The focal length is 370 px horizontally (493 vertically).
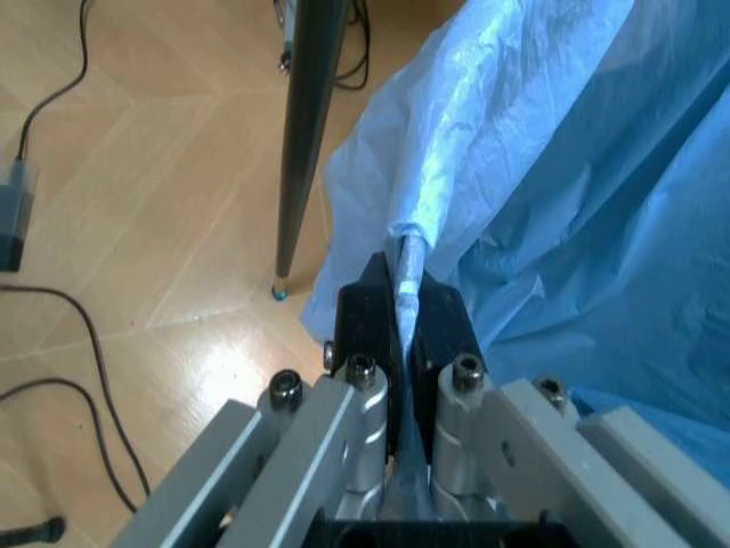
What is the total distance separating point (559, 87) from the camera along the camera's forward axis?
13.8cm

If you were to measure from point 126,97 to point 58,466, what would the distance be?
58.9 cm

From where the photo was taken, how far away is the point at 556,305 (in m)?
0.24

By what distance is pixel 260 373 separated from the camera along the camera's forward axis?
782 millimetres

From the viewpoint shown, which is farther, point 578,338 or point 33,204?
point 33,204

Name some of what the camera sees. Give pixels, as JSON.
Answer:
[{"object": "crinkled light-blue bag", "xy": [570, 172]}]

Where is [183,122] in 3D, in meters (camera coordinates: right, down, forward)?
(-0.418, -0.258, 0.849)

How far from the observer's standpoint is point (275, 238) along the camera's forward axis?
84.1 centimetres

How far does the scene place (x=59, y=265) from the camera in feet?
2.45

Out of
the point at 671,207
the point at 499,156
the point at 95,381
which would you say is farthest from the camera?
the point at 95,381

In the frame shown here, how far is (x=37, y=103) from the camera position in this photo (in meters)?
0.80

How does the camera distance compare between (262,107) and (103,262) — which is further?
(262,107)

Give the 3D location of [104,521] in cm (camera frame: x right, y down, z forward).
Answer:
(-48.4, 34.7, 67.9)

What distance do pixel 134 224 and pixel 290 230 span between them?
0.43 metres

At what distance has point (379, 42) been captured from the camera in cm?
98.5

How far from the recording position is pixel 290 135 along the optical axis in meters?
0.42

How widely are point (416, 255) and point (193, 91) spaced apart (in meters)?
0.92
